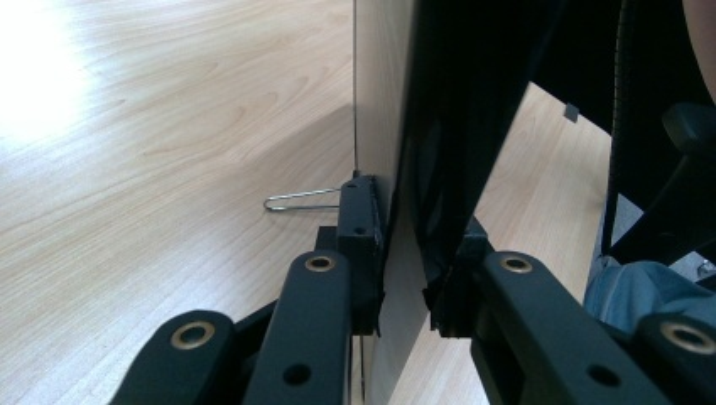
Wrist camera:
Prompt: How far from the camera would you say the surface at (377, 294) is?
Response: 8.3 cm

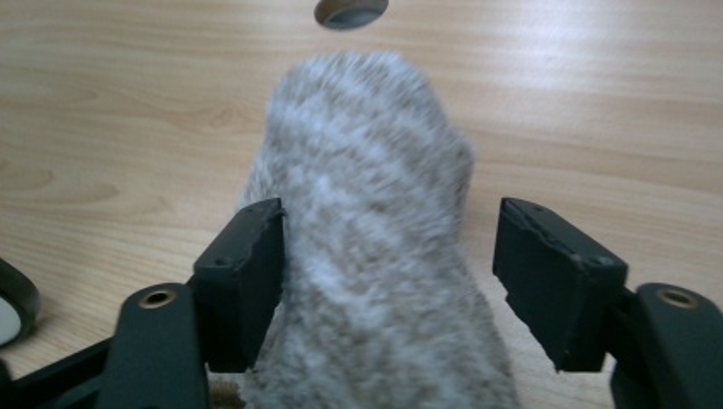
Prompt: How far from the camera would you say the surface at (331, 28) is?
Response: 23.6 cm

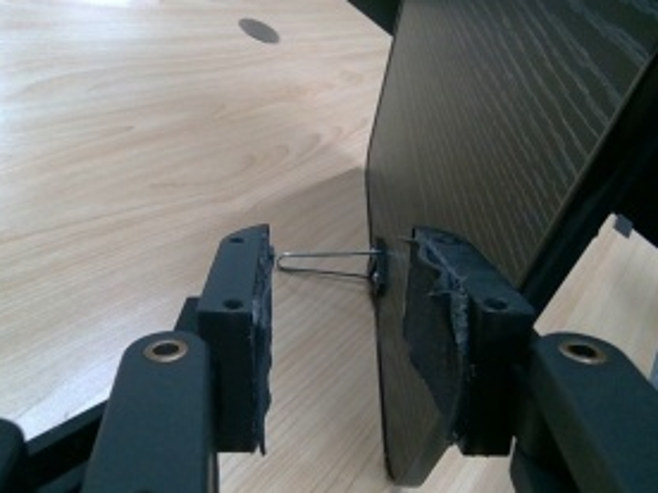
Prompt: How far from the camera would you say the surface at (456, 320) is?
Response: 8.7 cm

